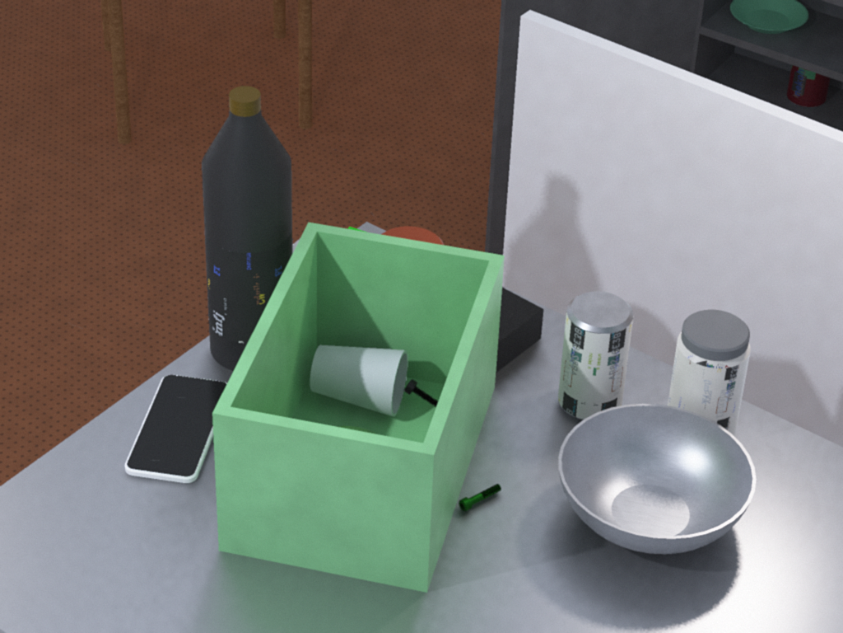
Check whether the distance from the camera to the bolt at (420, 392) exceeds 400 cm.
No.
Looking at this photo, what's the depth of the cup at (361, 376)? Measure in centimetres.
Approximately 190 cm.
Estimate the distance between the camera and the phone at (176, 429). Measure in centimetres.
Approximately 190 cm.
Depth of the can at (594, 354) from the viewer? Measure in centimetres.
Approximately 189 cm.
